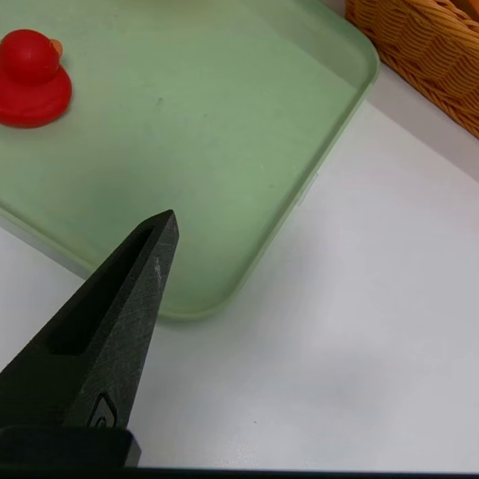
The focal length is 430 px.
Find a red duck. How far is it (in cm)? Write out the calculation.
Position in the image: (20, 80)
Endpoints: (5, 124), (45, 36)
Size in pixels = √((45 - 5)² + (124 - 36)²) = 97 px
Actual size ≈ 5.0 cm
Depth = focal length · actual size / size in pixels = 430 · 5.0 / 97 = 22.2 cm
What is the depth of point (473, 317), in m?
0.303
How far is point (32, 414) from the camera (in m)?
0.061
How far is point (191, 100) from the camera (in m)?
0.285
